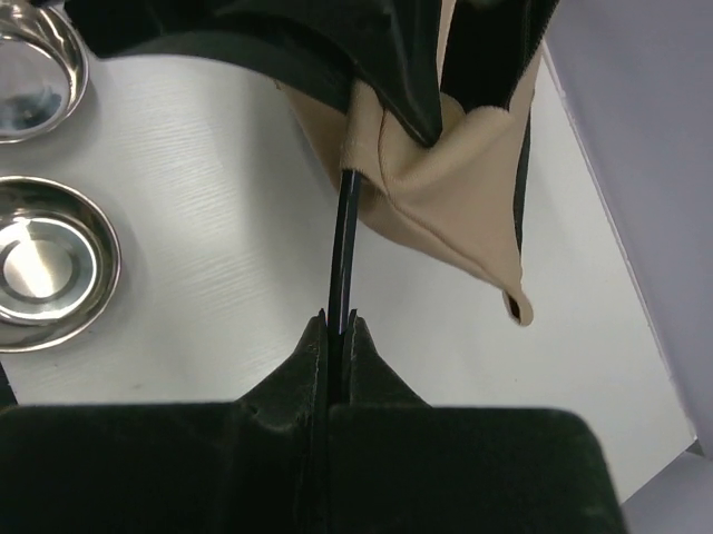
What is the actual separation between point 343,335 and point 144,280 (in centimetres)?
33.6

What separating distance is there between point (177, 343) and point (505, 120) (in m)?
0.352

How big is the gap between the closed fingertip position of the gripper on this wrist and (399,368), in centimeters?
33.9

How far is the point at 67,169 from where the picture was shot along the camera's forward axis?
38.9 cm

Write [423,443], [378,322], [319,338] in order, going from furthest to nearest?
1. [378,322]
2. [319,338]
3. [423,443]

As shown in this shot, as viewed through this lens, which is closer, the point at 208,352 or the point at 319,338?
the point at 319,338

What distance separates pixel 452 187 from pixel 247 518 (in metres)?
0.131

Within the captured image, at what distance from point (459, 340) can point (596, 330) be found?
20.8 centimetres

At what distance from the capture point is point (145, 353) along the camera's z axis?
392mm

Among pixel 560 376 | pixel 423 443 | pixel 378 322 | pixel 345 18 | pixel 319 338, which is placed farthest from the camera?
pixel 560 376

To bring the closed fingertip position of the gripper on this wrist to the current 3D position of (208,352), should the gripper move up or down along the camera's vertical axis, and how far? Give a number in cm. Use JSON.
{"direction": "down", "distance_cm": 5.8}

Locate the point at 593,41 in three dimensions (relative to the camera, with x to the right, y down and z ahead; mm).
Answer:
(296, -289, 548)

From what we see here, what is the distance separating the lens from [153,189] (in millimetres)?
412

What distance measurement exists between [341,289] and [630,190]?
0.591 m

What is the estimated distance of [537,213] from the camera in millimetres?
560

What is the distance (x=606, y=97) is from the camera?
0.557 metres

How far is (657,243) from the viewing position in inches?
22.19

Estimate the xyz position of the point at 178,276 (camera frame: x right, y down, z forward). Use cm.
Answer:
(-17.0, 0.7, 41.0)

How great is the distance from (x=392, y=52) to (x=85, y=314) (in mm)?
358

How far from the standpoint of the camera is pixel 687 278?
21.51 inches

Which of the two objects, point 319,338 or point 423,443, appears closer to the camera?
point 423,443

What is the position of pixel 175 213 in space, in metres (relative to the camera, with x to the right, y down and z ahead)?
(-0.176, -0.054, 0.416)

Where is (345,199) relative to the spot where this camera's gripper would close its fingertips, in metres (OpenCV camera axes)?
(0.002, -0.039, -0.026)

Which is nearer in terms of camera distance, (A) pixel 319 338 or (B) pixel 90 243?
(A) pixel 319 338

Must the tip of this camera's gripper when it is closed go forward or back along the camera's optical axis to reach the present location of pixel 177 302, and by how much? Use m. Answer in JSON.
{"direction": "forward", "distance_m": 0.258}

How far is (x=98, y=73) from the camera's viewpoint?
0.407 meters

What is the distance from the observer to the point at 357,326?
135 millimetres
